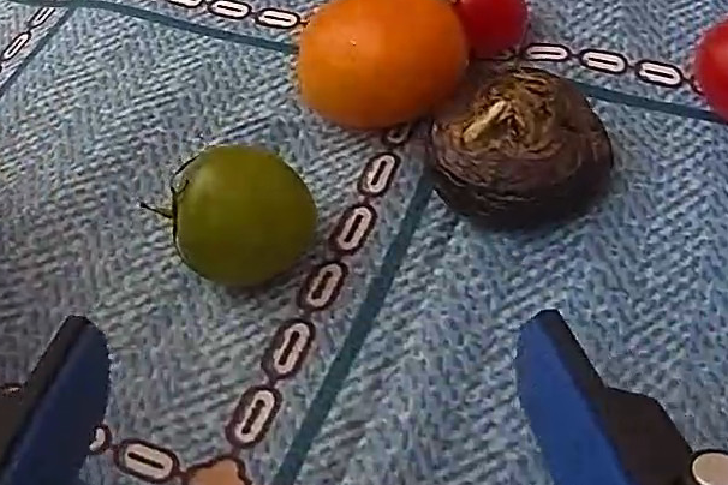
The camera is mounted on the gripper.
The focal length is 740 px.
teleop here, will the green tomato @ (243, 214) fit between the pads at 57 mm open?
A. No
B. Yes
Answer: B
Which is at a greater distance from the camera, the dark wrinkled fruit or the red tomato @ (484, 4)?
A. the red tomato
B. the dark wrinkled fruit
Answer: A
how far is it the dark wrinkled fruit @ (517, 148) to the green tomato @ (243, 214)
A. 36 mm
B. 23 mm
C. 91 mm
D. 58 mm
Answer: D
